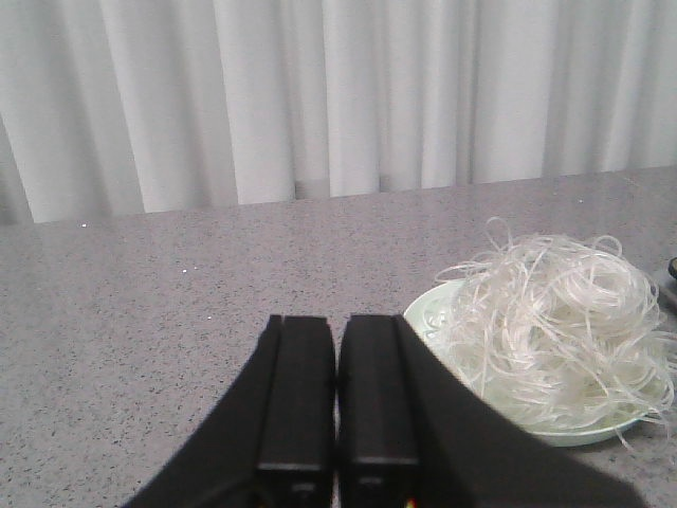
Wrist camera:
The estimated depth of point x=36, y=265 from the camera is 60.9 cm.
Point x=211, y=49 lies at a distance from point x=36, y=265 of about 33.8 cm.
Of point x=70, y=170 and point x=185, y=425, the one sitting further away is point x=70, y=170.
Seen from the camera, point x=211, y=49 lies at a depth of 67.4 cm.
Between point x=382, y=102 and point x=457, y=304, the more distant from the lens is point x=382, y=102.
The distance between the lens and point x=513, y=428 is 7.2 cm.
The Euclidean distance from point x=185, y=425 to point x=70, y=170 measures 49.9 cm.
